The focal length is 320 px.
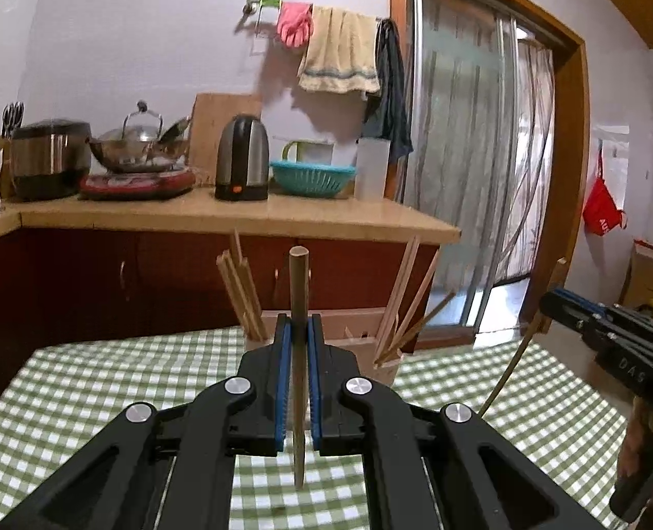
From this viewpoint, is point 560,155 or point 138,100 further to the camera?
point 560,155

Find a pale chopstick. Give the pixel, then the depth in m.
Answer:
(298, 305), 0.115 m

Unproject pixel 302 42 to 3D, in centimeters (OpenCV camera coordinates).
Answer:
(-7.1, -78.7, 92.8)

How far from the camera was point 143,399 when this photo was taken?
0.358 meters

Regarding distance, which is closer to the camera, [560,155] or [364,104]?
[364,104]

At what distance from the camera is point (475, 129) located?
154.0cm

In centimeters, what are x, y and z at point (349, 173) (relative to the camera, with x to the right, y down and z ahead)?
(7.4, -28.4, 95.7)

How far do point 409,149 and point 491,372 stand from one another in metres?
0.951

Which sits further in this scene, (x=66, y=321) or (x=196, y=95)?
(x=196, y=95)

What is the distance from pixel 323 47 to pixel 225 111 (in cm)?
43.9

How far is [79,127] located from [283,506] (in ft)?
3.464

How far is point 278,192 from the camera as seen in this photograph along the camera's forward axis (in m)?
1.038

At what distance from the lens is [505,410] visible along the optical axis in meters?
0.412

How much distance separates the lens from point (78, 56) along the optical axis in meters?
0.799

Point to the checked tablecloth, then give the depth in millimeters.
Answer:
[94, 393], 335 millimeters

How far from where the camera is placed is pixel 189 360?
46.8 centimetres

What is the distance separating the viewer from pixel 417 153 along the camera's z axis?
5.010ft

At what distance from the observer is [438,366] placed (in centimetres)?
52.6

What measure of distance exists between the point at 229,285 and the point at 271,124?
3.356ft
